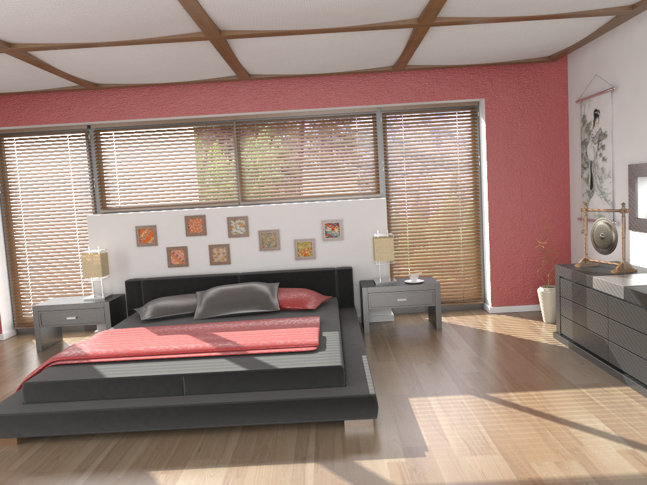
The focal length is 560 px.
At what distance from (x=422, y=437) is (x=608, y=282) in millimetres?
1711

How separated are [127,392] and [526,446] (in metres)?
2.16

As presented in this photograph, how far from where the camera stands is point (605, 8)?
366 centimetres

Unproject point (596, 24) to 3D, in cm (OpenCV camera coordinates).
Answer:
(196, -156, 401)

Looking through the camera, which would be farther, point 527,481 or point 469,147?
point 469,147

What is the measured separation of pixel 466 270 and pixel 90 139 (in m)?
4.04

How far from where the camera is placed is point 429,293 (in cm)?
502

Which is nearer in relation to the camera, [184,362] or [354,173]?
[184,362]

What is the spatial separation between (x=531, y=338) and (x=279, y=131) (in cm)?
303

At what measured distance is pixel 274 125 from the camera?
559cm

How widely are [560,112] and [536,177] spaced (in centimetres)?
65

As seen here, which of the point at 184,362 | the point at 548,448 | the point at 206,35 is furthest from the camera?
the point at 206,35

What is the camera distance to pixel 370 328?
207 inches

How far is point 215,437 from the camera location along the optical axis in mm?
3052

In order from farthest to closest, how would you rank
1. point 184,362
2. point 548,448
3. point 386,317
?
point 386,317
point 184,362
point 548,448

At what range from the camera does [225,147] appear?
5637 mm

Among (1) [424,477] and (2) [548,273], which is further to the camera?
(2) [548,273]

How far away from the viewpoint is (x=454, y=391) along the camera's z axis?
3528 mm

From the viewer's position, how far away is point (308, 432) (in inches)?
120

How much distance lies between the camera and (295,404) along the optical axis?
9.98 ft

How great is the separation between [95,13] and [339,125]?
298 cm

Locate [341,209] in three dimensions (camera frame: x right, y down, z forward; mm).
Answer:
(173, -313, 5394)

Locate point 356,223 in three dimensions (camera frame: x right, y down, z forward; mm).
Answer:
(314, -180, 5402)
